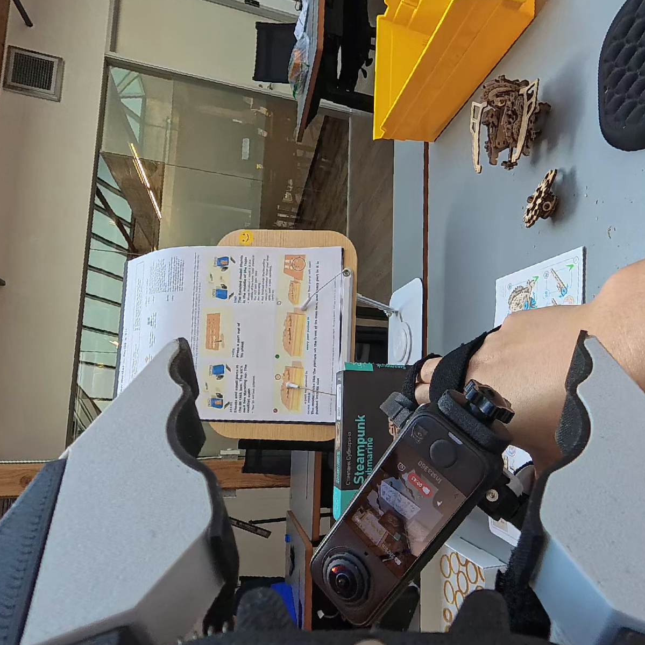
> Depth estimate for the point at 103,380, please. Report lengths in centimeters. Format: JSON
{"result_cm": 428.9}
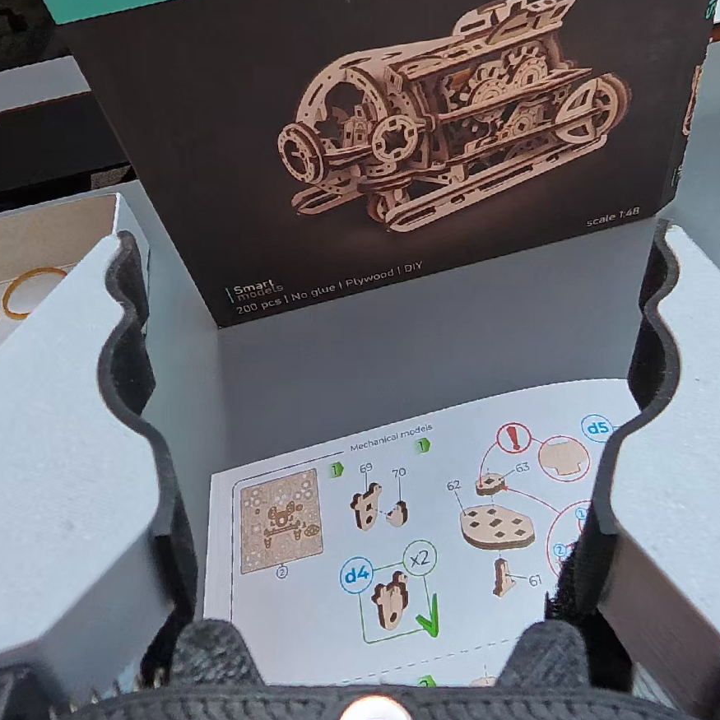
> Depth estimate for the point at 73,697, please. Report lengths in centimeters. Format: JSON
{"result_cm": 7.1}
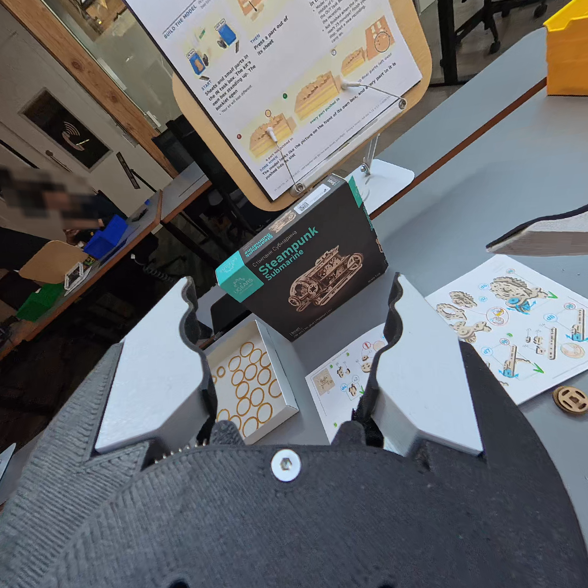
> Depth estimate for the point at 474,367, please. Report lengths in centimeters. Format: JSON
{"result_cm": 7.5}
